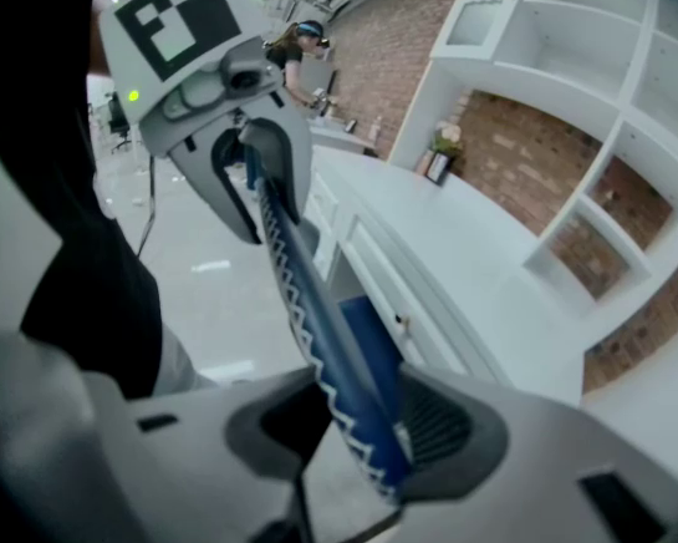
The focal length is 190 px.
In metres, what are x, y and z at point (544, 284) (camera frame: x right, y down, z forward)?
(0.566, 0.035, 0.324)

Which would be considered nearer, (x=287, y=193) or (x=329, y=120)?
(x=287, y=193)

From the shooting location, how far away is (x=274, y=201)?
0.152 m

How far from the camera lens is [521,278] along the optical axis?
0.313 metres

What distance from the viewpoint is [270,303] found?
98.7 cm

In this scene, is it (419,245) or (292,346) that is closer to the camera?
(419,245)

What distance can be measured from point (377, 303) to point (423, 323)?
0.401 feet

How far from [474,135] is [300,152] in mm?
958

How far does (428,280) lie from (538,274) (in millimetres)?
442

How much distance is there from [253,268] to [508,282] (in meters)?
1.213

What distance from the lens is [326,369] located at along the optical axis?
0.274 feet

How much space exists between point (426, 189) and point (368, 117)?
116.9 centimetres

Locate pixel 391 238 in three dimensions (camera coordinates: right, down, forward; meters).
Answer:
(0.093, -0.060, 0.318)

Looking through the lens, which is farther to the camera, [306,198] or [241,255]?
[241,255]

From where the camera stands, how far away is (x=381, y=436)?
0.065 m

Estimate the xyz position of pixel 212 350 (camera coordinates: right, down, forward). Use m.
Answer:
(-0.580, 0.345, 0.739)

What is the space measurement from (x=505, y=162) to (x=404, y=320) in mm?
812

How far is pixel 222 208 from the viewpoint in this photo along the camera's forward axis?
0.418ft

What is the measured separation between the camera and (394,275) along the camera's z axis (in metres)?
0.321

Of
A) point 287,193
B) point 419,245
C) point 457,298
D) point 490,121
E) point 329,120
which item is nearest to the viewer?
point 287,193

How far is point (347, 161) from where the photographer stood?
0.601 m

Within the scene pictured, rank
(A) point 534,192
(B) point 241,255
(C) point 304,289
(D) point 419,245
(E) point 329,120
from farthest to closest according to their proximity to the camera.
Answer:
(E) point 329,120
(B) point 241,255
(A) point 534,192
(D) point 419,245
(C) point 304,289

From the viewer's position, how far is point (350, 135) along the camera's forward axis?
4.769 feet
